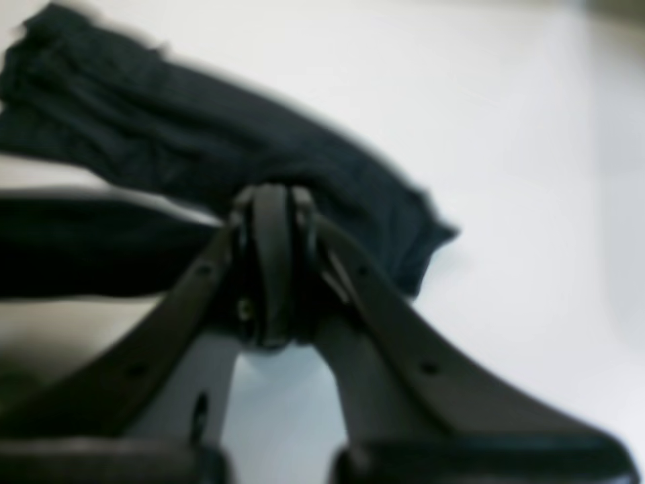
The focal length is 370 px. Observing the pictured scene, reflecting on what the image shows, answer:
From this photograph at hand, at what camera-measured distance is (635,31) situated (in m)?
0.421

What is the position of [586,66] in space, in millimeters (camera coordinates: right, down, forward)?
(262, -176, 392)

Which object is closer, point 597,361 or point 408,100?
point 597,361

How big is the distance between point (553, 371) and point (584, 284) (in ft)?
0.227

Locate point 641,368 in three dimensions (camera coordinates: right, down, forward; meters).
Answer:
(0.195, 0.078, 0.245)

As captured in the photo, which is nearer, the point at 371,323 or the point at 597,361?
the point at 371,323

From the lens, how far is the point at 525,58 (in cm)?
40.2

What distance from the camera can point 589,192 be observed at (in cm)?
31.2

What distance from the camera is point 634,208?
30.4 cm

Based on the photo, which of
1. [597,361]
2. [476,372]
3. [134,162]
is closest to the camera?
[476,372]

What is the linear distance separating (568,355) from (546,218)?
10.5 centimetres

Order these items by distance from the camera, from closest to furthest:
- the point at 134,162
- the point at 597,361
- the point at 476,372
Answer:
1. the point at 476,372
2. the point at 597,361
3. the point at 134,162

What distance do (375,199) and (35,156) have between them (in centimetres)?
34.6

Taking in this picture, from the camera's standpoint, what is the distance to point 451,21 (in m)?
0.441

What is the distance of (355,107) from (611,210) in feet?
0.749

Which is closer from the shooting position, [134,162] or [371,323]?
[371,323]

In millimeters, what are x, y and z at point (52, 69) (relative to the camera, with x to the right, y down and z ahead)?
(-328, -210, 414)

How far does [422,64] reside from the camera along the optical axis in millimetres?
402

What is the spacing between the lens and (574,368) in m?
0.245

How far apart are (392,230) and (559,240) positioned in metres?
0.126

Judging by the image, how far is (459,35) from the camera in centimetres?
42.7

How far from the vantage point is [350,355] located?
0.079 metres

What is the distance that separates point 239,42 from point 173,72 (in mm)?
90
